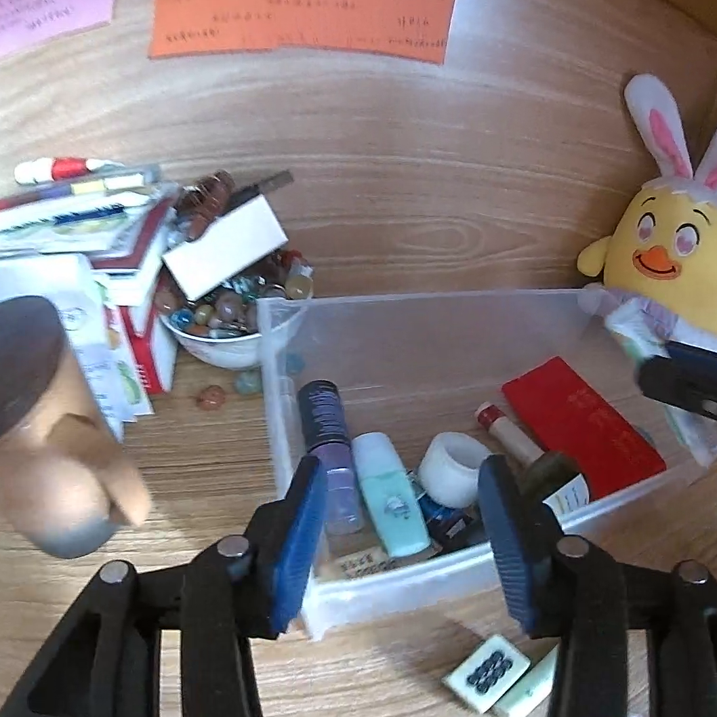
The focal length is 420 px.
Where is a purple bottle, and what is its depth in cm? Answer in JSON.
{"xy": [327, 446], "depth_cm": 21.5}
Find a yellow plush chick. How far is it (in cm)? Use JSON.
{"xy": [680, 263], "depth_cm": 28.8}
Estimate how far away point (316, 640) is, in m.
0.160
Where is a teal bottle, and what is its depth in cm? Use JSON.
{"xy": [392, 497], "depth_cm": 19.9}
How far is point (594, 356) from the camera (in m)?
0.316
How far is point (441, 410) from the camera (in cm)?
28.1
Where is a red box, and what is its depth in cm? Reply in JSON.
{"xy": [585, 426], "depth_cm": 25.2}
